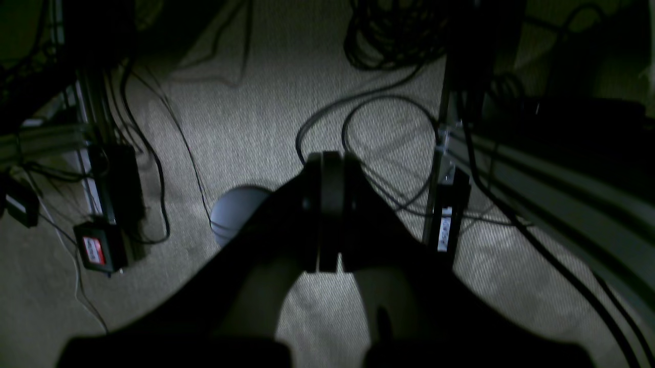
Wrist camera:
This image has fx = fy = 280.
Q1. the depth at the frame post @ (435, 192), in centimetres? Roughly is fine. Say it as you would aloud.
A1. Eighty-four centimetres.

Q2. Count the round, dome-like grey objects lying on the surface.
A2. There is one round grey object.

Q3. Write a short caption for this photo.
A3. A robot gripper reaches down over a dimly lit grey surface surrounded by black cables and metal framing.

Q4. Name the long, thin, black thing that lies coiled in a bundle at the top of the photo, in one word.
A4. Cable

